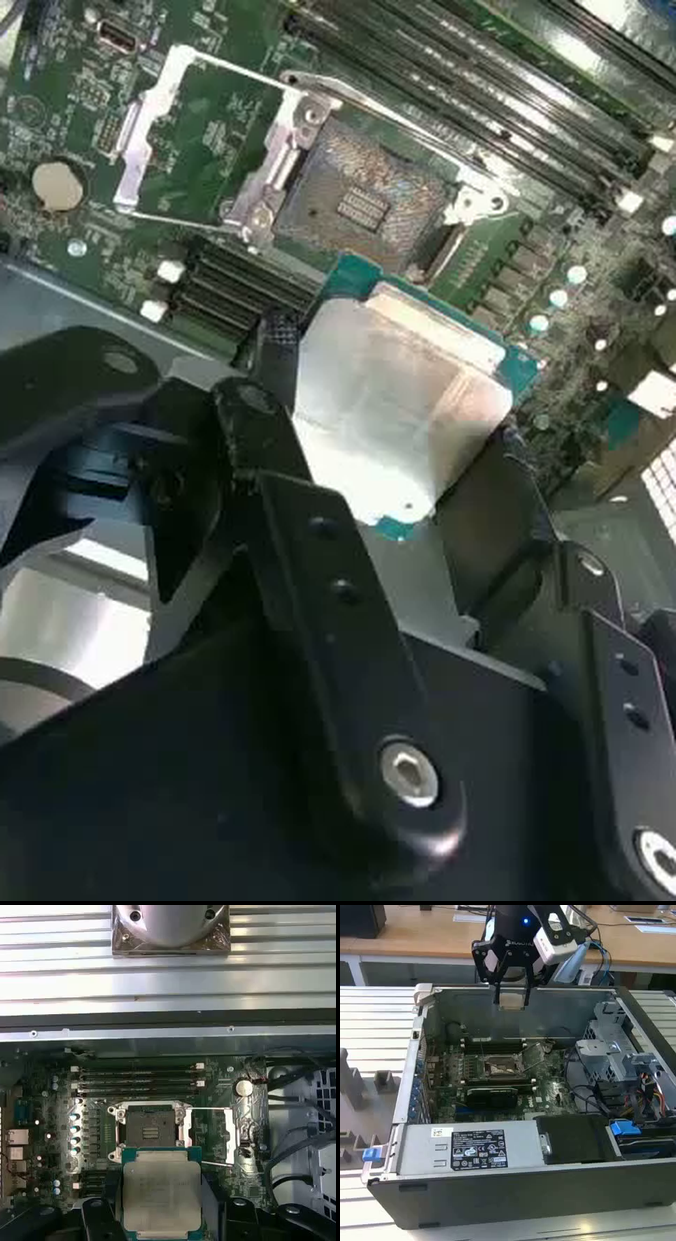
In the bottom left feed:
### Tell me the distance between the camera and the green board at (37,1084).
32.9 centimeters.

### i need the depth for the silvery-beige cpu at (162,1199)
15.2 centimeters.

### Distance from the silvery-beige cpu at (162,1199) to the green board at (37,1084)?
24.4 centimeters.

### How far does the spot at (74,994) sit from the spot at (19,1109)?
16.6 centimeters.

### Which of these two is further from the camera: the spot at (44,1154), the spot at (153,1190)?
The spot at (44,1154).

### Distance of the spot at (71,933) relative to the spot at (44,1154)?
29.7 centimeters.

